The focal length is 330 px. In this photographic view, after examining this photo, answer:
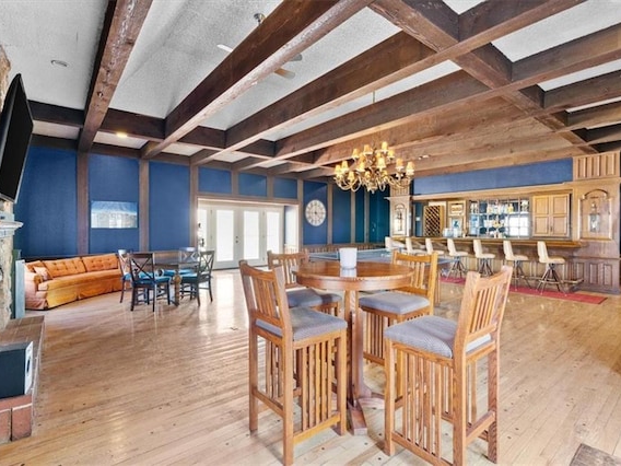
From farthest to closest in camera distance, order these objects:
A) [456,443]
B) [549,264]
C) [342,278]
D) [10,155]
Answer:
[549,264]
[10,155]
[342,278]
[456,443]

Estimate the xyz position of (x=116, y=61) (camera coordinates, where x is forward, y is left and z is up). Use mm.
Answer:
(2846, 1621, 1433)

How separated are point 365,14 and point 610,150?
649 cm

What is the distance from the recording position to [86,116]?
4393 millimetres

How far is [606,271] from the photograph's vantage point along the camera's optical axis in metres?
6.41

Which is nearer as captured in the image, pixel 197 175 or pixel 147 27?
pixel 147 27

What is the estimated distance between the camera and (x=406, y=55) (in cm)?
280

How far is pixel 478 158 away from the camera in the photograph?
688 centimetres

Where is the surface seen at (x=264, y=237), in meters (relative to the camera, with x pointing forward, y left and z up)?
(10.32, 1.41, -0.15)

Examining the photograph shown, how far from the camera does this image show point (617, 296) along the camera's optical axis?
5.97 meters

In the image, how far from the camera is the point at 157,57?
11.2 ft

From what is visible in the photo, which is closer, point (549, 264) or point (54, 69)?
point (54, 69)

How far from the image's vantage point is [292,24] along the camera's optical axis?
2326 millimetres

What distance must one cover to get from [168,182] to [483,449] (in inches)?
309

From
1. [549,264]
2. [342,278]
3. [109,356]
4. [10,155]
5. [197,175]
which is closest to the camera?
[342,278]

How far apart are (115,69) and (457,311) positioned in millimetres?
5097

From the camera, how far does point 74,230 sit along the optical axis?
676 centimetres

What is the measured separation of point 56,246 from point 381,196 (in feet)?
31.2

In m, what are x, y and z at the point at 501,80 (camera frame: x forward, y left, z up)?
(3.14, -1.82, 1.45)

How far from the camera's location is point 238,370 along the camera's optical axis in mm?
3032

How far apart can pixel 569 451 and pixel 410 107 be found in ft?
11.7

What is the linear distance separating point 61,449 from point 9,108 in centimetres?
223

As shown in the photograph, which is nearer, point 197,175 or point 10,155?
point 10,155
